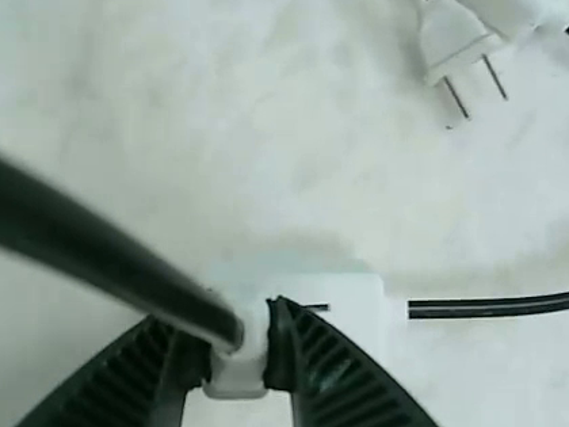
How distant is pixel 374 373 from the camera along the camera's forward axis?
10.6 centimetres

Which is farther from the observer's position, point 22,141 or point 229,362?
point 22,141

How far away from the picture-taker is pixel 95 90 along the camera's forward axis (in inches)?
7.62

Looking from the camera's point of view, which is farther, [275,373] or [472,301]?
[472,301]

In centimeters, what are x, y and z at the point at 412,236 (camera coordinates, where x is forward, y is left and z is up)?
(18.7, -3.9, -0.7)

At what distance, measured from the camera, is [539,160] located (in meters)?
0.20

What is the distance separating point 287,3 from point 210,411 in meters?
0.13

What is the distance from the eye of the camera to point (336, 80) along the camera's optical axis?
201 millimetres

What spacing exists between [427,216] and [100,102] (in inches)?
4.25

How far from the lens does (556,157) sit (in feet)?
0.65

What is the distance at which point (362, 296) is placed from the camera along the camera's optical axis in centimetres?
16.7

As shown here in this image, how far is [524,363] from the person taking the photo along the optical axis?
0.18 m

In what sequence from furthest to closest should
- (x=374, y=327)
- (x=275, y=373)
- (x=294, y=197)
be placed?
(x=294, y=197) → (x=374, y=327) → (x=275, y=373)

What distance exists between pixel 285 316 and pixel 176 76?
0.334ft

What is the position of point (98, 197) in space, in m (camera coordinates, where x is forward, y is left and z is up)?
(0.183, 0.056, 0.005)

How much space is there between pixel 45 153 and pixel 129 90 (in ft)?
0.11

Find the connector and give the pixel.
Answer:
(343, 300)

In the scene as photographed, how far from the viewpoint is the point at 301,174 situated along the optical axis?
190 mm
